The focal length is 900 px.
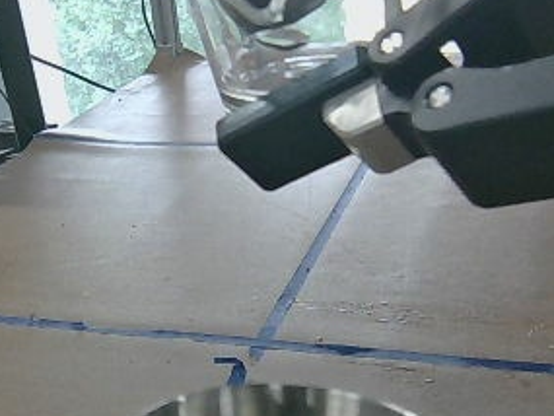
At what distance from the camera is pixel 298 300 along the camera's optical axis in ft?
2.101

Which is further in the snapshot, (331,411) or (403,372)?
(403,372)

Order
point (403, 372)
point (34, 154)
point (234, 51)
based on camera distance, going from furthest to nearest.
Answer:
point (34, 154)
point (403, 372)
point (234, 51)

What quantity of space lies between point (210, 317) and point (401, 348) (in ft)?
0.447

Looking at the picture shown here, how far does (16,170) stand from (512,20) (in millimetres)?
849

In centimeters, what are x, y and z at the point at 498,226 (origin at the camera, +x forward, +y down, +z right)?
(73.2, 1.5, 17.4)

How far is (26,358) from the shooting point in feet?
1.937

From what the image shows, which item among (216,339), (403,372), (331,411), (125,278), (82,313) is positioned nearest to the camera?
(331,411)

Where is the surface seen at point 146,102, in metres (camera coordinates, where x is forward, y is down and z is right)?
(1.184, -0.138, -0.170)

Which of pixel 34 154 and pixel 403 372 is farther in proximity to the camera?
pixel 34 154

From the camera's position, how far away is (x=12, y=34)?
1.113m

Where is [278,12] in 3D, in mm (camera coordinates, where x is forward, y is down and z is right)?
(211, -44, 0)

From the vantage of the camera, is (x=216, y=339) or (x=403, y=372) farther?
(x=216, y=339)

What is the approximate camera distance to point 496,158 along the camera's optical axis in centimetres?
18.4

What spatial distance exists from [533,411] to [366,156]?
1.100 feet

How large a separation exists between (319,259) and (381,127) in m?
0.504

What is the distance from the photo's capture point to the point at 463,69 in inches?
7.46

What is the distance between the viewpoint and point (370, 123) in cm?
20.4

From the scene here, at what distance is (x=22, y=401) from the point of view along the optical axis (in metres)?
0.542

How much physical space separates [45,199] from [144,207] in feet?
0.373

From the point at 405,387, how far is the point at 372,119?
0.353 metres

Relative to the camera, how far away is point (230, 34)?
0.721ft

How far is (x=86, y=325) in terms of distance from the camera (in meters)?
0.629
